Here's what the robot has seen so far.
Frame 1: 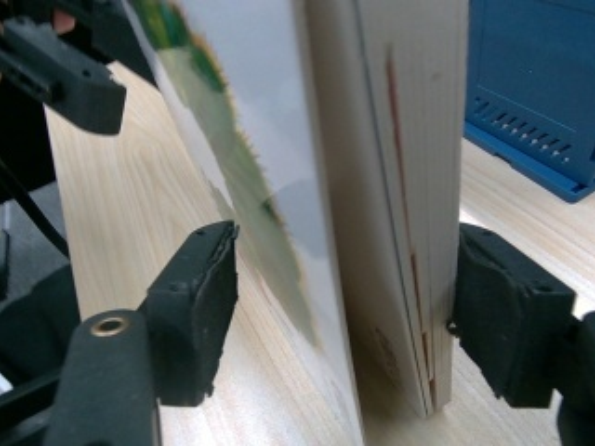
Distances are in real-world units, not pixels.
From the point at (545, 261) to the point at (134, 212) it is 9.5 inches.
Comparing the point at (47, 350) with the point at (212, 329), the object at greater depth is the point at (47, 350).
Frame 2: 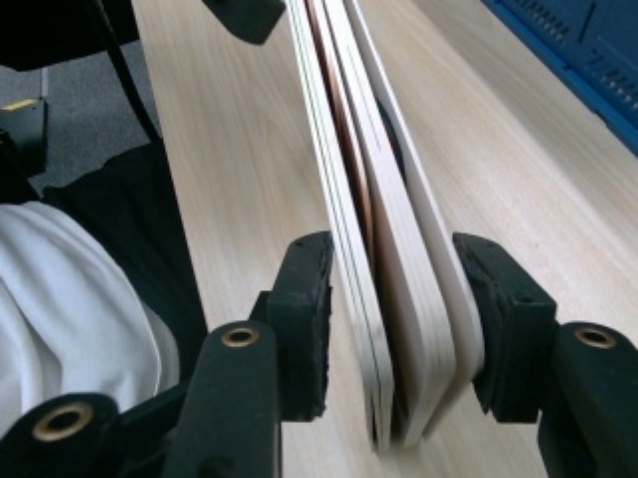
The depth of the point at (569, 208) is 8.3 inches.
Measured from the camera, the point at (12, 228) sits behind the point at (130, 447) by 9.0 inches.
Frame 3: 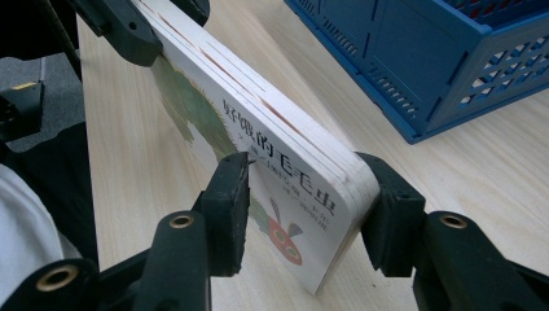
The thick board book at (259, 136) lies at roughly 3.6 inches from the camera.
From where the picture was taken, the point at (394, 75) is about 8.7 inches away.
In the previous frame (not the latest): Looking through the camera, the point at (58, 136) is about 51.2 inches away.
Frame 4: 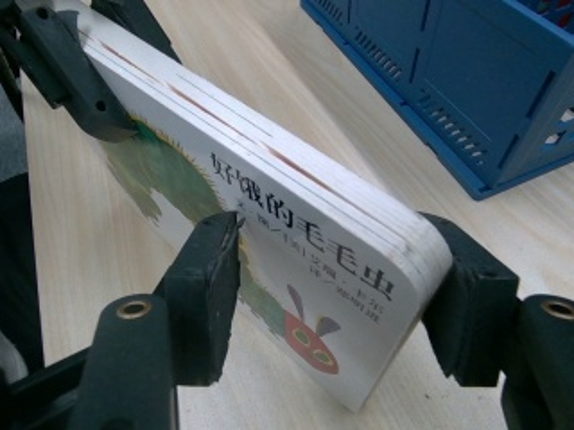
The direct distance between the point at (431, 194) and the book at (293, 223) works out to 6.4 inches.
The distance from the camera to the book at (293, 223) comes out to 3.5 inches.
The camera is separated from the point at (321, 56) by 12.2 inches.
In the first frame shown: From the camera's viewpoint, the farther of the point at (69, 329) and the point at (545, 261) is the point at (69, 329).
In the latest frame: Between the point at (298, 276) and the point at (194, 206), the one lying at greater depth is the point at (194, 206).
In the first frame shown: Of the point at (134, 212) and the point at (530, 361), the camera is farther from the point at (134, 212).
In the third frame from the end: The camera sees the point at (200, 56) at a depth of 13.1 inches.
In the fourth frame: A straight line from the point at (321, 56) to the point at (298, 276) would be 9.9 inches long.
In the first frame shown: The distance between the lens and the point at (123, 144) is 13.3 inches.
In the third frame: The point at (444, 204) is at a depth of 7.6 inches.
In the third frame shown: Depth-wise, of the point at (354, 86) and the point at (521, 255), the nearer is the point at (521, 255).
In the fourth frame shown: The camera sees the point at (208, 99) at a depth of 3.8 inches.
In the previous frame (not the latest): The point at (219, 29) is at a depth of 13.0 inches.
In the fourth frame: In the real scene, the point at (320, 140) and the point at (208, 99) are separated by 6.6 inches, point to point.
